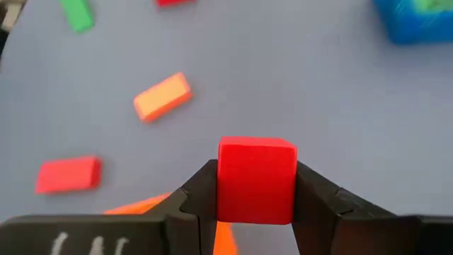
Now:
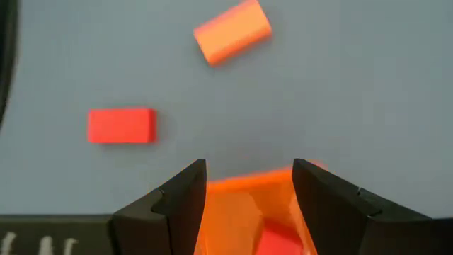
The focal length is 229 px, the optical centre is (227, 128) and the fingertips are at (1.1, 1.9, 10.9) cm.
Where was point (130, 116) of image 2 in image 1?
[76, 164]
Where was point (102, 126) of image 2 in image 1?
[50, 176]
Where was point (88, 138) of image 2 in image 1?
[37, 189]
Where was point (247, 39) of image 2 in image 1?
[175, 100]
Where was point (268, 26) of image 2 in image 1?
[190, 90]
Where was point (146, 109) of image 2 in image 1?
[91, 157]
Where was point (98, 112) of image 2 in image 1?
[48, 163]
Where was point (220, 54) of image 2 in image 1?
[154, 113]
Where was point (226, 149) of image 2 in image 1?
[157, 187]
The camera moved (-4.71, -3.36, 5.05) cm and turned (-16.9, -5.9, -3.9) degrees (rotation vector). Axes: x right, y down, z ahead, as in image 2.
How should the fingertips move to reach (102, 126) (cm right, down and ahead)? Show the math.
In image 1: (50, 176)
Lens distortion: small
Without the rotation = (50, 176) rotated by (16.9, 5.9, 3.9) degrees = (86, 96)
Disparity in y = 96 − 126 = -30 px
Pixels from centre = 96 − 128 = -32 px
Depth = (focal length × move down − pixels from centre × move ahead) ÷ disparity = (229 × (-3.36) − (-32) × 5.05) ÷ (-30) = (-769.44 − (-161.6)) ÷ (-30) = -607.84 ÷ (-30) = 20.3 cm
Right of the camera ≈ -11.3 cm
Down from the camera ≈ -0.2 cm
Offset = (right, down, depth) − fingertips = (-11.3, -0.2, 20.3) − (1.1, 1.9, 10.9) = (-12.4, -2.1, 9.4) cm
Is that point where the fingertips would close? no
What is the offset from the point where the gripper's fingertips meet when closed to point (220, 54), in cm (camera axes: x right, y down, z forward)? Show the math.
In image 1: (154, 113)
Lens distortion: small
Without the rotation = (154, 113) rotated by (16.9, 5.9, 3.9) degrees = (179, 39)
Disparity in x = 179 − 220 = -41 px
Pixels from centre = 179 − 227 = -48 px
Depth = (focal length × move right − pixels from centre × move ahead) ÷ disparity = (229 × (-4.71) − (-48) × 5.05) ÷ (-41) = (-1078.59 − (-242.4)) ÷ (-41) = -836.19 ÷ (-41) = 20.4 cm
Right of the camera = (x − centre x) × depth ÷ focal length = (220 − 227) × 20.4 ÷ 229 = -0.6 cm
Down from the camera = (y − centre y) × depth ÷ focal length = (54 − 128) × 20.4 ÷ 229 = -6.6 cm
Offset = (right, down, depth) − fingertips = (-0.6, -6.6, 20.4) − (1.1, 1.9, 10.9) = (-1.7, -8.5, 9.5) cm
Is that point where the fingertips would close? no
